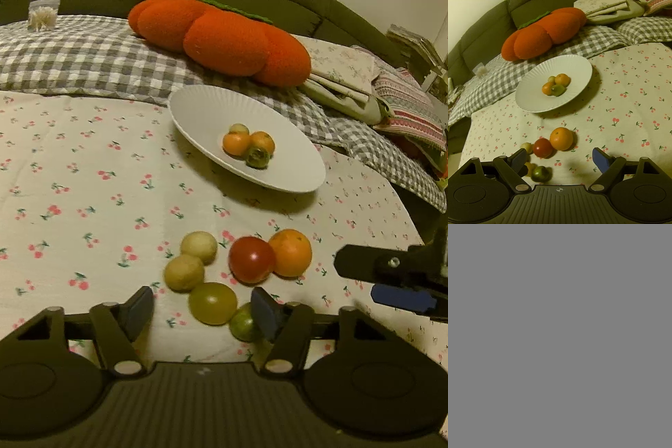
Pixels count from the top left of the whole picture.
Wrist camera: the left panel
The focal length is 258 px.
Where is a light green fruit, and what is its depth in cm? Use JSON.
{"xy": [213, 303], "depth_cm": 15.6}
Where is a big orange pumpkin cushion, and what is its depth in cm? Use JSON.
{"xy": [224, 41], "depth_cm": 28.3}
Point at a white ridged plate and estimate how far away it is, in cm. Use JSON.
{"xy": [192, 103], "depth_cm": 29.3}
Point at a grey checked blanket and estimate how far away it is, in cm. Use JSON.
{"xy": [51, 62], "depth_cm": 26.0}
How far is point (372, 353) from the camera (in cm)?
5.7
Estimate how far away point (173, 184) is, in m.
0.23
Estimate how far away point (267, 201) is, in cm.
27.1
